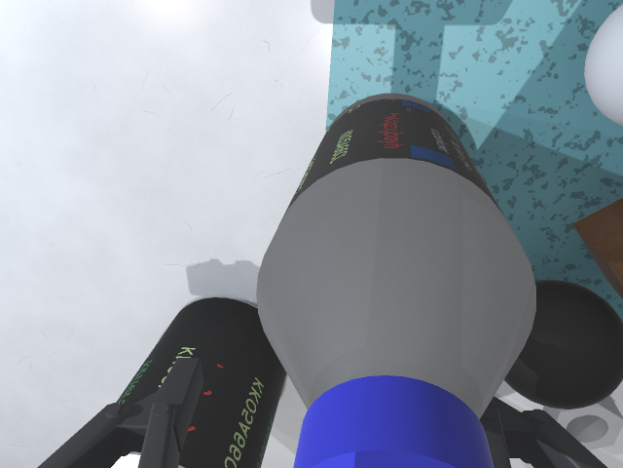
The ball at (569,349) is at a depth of eighteen centimetres.
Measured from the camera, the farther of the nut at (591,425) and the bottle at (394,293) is the nut.
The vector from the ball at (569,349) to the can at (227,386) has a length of fourteen centimetres.
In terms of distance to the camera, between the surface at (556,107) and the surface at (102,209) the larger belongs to the surface at (102,209).
